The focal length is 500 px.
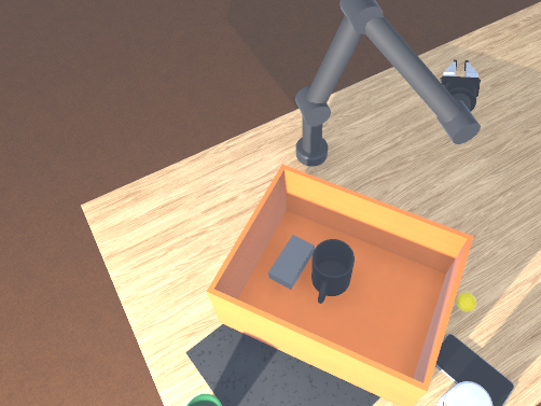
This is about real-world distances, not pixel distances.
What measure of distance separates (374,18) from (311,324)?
606mm

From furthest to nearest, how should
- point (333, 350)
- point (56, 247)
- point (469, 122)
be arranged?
point (56, 247) → point (469, 122) → point (333, 350)

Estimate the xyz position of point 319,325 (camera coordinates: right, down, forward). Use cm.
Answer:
(10.2, 24.7, 100.8)

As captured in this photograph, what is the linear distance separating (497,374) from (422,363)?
0.577 ft

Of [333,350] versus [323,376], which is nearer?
[333,350]

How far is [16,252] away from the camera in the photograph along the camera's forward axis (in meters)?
1.894

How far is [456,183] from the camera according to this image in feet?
3.825

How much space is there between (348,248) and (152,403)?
950 millimetres

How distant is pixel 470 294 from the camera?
0.985 meters

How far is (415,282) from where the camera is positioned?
1041mm

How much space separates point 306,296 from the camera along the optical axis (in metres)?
1.042

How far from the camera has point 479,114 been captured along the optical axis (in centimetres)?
127.3

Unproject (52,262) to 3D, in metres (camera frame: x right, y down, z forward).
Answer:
(-0.770, 0.208, 1.865)

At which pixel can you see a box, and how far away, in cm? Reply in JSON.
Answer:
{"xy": [291, 262], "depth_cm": 105.0}

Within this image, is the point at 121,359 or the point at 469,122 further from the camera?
the point at 121,359

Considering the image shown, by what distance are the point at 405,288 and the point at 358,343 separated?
157mm

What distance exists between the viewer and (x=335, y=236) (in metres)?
1.110

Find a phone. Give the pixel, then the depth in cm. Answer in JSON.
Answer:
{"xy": [472, 369], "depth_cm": 93.8}

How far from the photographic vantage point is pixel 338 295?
3.405ft
